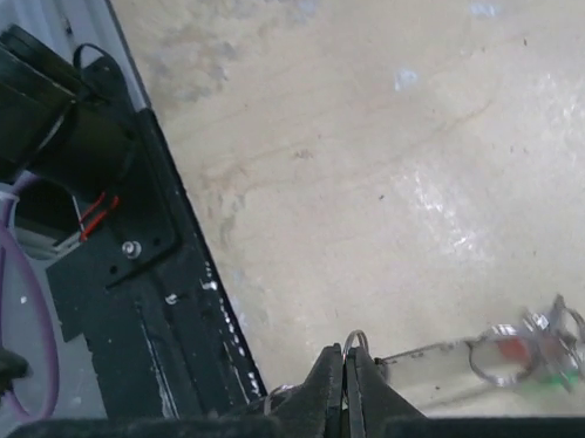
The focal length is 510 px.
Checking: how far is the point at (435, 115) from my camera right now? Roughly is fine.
Roughly 33 centimetres from the viewpoint.
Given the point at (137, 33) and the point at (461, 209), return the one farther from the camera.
I think the point at (137, 33).
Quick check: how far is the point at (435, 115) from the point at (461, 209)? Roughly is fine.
It comes to 7 centimetres.
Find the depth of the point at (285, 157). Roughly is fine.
About 37 centimetres from the camera.
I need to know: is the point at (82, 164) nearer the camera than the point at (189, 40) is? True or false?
true
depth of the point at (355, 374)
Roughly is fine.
Approximately 11 centimetres.
